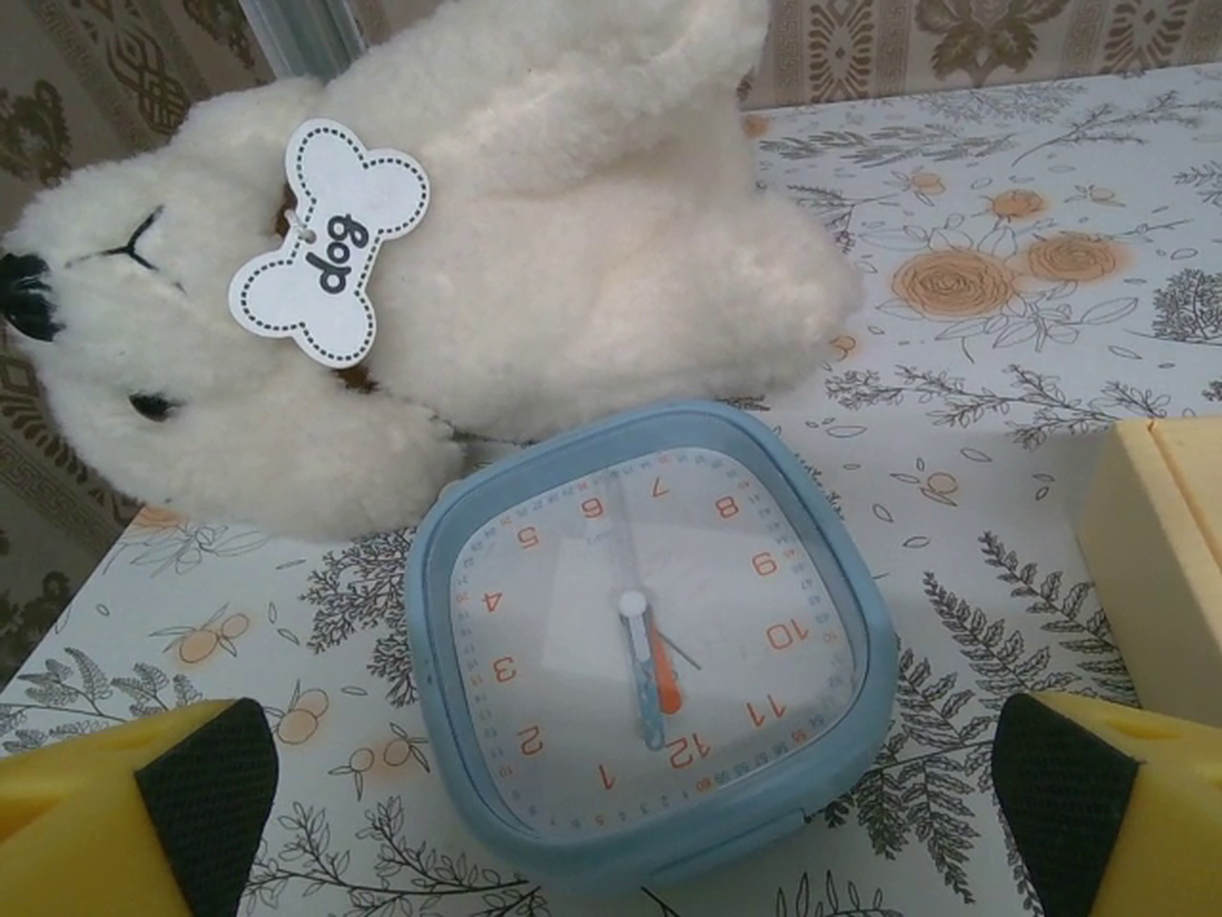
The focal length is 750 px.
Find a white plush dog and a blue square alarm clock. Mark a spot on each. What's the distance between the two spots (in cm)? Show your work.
White plush dog: pixel (600, 262), depth ≈ 18.6 cm
Blue square alarm clock: pixel (652, 631), depth ≈ 15.2 cm
Gap across the image ≈ 8.5 cm
Depth gap = 18.6 − 15.2 = 3.4 cm
Straight-line distance = √(gap across the image² + depth gap²) = √(8.5² + 3.4²) = 9.2 cm
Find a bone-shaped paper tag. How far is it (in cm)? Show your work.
Location: (363, 199)
Edges: (292, 337), (368, 151)
Size in the image = √((368 − 292)² + (337 − 151)²) = 201 px
True size ≈ 4.7 cm
Depth = focal length × true size / size in the image = 750 × 4.7 / 201 = 17.5 cm
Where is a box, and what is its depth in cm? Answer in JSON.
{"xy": [1152, 514], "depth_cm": 14.3}
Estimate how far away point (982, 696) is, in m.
0.164
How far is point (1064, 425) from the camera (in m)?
0.209
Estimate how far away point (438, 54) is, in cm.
16.5
